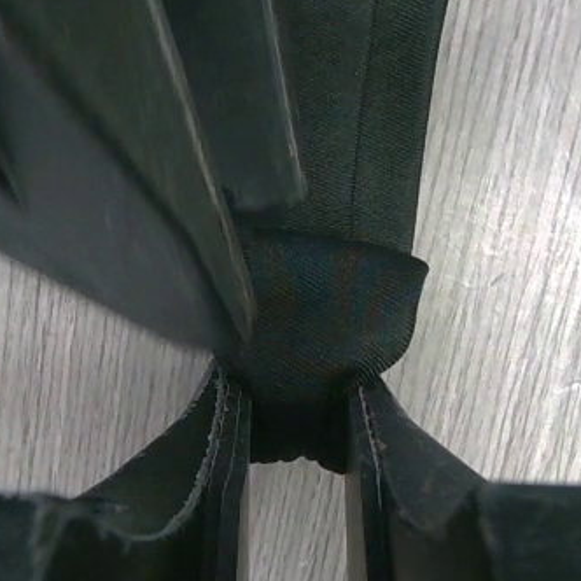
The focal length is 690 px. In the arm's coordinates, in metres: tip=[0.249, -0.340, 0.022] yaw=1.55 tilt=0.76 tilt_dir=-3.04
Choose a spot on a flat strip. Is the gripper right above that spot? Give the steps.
Flat strip: at (357, 79)
Spot straight below the gripper: (299, 376)
Gap right in the image ~ 0.012 m
Gap up in the image ~ 0.061 m
Image right, in the arm's axes = (cos(yaw), sin(yaw)) = (cos(1.55), sin(1.55)) = (0.021, 1.000)
Image up, in the arm's axes = (-sin(yaw), cos(yaw)) = (-1.000, 0.021)
Move = gap right * image right + gap up * image up = 0.012 * (0.021, 1.000) + 0.061 * (-1.000, 0.021) = (-0.061, 0.013) m
New position = tip + move = (0.249, -0.340) + (-0.061, 0.013) = (0.188, -0.327) m
Distance to move = sqrt((-0.061)**2 + 0.013**2) = 0.062 m
Lined up (within 0.02 m)? 0.062 >= 0.02, so no
